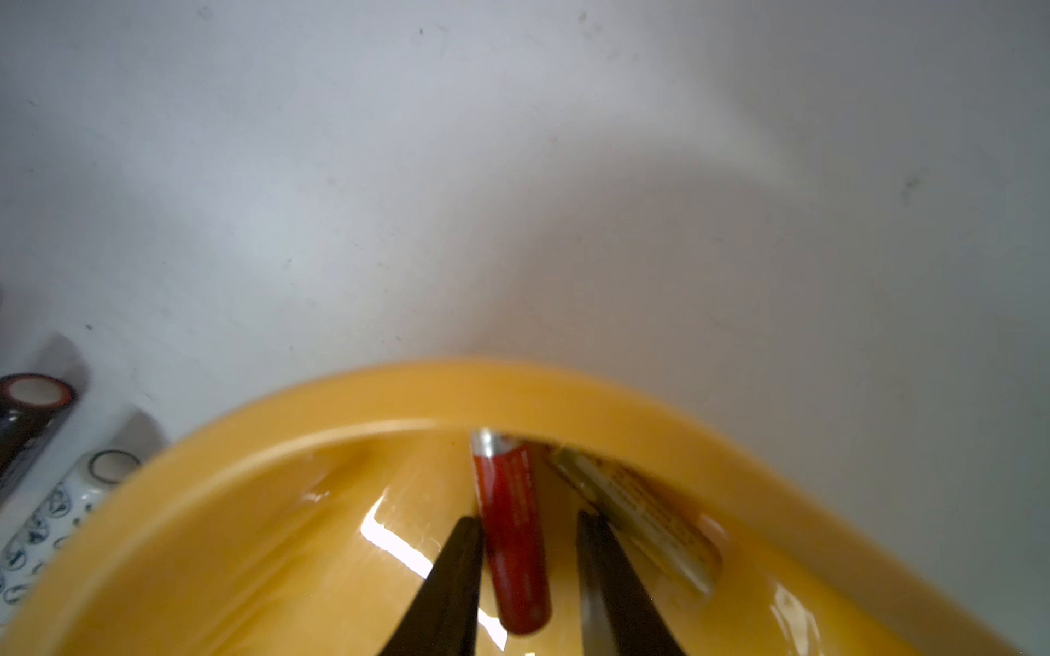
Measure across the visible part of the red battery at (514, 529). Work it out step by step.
Real size ≈ 1.3 cm
Opposite edges: (485, 534), (540, 526)
Apparent size = √((540 − 485)² + (534 − 526)²) = 56 px
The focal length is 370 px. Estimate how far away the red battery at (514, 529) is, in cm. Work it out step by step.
Depth = focal length × real size ÷ apparent size = 370 × 1.3 ÷ 56 = 8.6 cm
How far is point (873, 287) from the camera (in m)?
0.09
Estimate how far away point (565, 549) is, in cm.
9.6
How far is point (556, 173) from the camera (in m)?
0.09
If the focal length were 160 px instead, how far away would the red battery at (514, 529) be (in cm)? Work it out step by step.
Depth = focal length × real size ÷ apparent size = 160 × 1.3 ÷ 56 = 3.7 cm
